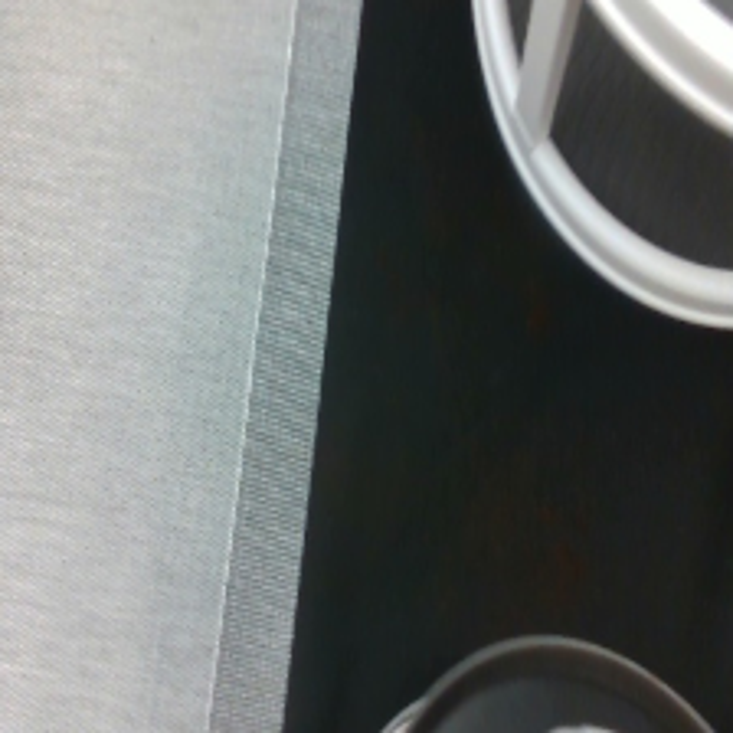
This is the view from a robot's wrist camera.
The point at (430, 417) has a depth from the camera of 47.6 centimetres.
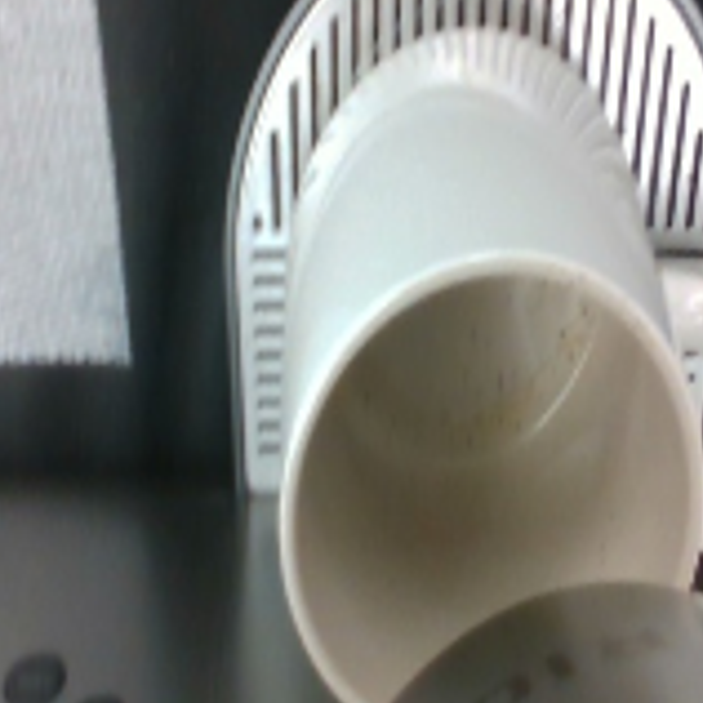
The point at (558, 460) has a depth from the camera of 31.5 centimetres.
